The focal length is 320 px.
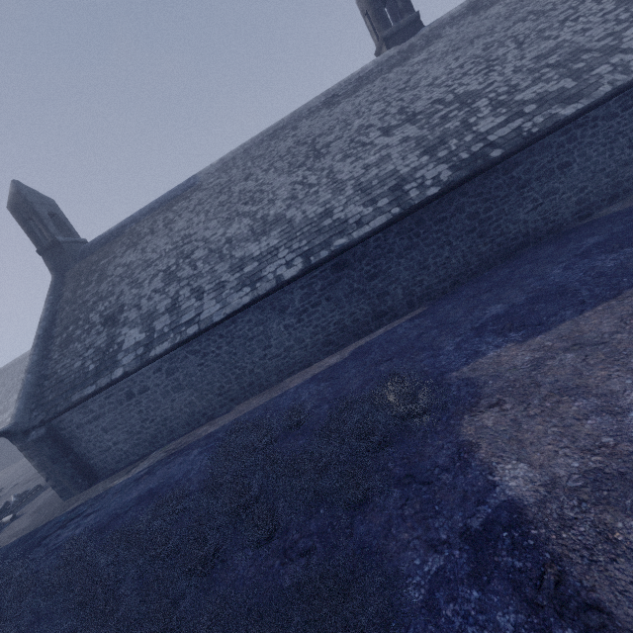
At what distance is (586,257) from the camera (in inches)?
287

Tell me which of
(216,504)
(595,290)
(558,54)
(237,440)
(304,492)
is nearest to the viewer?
(304,492)

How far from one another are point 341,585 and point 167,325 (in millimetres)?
9554

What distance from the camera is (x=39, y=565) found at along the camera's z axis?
7.60 meters

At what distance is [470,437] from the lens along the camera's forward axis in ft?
14.4

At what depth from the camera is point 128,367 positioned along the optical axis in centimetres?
1052

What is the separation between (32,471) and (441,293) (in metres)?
27.3

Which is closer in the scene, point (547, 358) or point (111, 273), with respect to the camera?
point (547, 358)

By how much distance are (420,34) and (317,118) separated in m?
5.81

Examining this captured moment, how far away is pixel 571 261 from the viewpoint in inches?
296

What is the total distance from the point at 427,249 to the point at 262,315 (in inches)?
218

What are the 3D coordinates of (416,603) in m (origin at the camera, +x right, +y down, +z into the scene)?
(0.94, 2.69, 2.96)

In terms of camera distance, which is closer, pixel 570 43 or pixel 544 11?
pixel 570 43

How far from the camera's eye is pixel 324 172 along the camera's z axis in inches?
455

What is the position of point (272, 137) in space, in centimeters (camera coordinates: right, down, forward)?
(-202, -820, 1453)

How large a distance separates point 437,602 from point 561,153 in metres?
11.2

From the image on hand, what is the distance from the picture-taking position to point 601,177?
363 inches

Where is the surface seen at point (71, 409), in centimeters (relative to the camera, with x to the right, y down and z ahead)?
(-852, 325, 1102)

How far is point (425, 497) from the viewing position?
3916 mm

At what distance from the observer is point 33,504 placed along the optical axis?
1318cm

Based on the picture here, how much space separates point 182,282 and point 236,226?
2918 millimetres

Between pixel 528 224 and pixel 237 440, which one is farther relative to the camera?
pixel 528 224

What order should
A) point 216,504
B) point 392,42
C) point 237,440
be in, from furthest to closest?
1. point 392,42
2. point 237,440
3. point 216,504
